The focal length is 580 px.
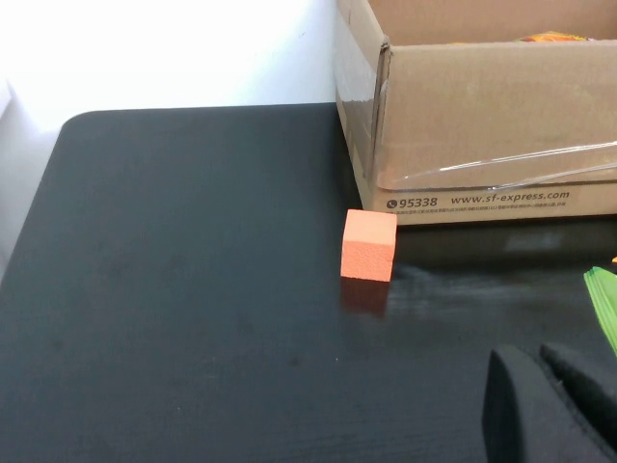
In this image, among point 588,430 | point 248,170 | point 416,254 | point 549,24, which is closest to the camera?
point 588,430

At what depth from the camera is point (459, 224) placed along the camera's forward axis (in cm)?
48.5

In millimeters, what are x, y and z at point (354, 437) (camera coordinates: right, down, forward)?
(28, 114, 336)

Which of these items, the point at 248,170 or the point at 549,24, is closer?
the point at 248,170

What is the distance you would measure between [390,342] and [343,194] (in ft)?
0.552

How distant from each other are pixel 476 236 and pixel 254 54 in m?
0.298

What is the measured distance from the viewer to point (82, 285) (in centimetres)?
42.5

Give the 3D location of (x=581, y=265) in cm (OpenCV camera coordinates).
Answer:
(21.2, 2.0, 45.0)

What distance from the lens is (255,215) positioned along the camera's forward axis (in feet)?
1.608

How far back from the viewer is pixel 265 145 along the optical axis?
0.575 metres

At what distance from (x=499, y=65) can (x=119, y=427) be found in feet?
1.075

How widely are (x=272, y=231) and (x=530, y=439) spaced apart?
399mm

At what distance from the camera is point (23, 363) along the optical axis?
14.63 inches

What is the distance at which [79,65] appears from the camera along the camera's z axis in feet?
1.936

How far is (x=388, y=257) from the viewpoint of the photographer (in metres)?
0.419

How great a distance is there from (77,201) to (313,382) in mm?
271

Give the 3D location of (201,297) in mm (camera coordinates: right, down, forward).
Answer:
(-74, 42, 416)

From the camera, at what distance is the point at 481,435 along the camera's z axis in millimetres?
339

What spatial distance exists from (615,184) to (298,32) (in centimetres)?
32.8

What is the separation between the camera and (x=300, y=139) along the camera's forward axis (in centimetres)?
58.3

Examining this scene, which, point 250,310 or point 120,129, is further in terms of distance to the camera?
point 120,129

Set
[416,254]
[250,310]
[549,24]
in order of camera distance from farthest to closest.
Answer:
[549,24] → [416,254] → [250,310]

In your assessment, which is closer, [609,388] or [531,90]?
[609,388]
